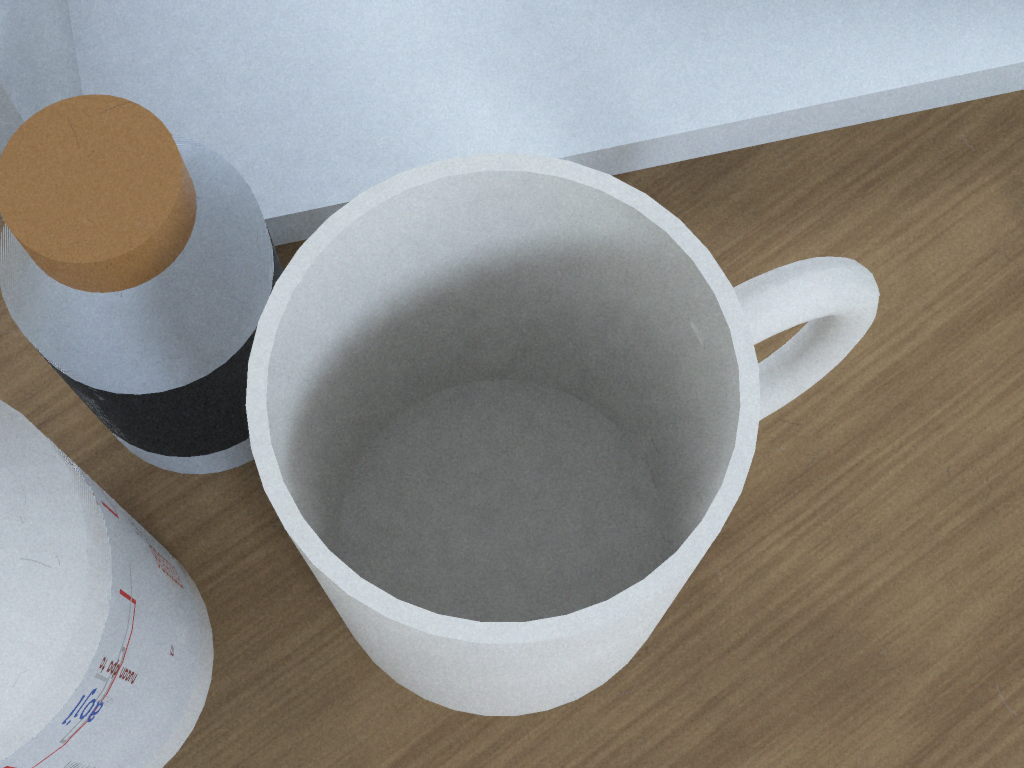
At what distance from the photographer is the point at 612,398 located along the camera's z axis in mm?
316

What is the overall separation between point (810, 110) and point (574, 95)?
0.054 meters

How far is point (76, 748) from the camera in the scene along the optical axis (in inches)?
9.79

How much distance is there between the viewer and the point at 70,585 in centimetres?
21.6

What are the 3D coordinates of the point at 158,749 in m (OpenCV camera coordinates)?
(-0.070, 0.072, 0.296)

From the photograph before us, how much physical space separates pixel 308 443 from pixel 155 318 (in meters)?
0.035

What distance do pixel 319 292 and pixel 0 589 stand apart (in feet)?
0.219

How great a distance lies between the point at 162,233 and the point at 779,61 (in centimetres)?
16.5

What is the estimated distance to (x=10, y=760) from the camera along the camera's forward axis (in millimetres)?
228

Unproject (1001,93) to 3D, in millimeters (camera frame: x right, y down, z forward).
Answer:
(118, -70, 360)

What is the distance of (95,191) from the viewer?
24.1cm

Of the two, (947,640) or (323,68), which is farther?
(323,68)

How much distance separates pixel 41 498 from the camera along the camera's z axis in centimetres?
21.6

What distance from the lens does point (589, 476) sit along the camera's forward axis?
326 mm

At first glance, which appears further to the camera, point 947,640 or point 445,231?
point 947,640

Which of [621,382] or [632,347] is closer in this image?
[632,347]

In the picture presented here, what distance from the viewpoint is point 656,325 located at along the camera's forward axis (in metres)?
0.262
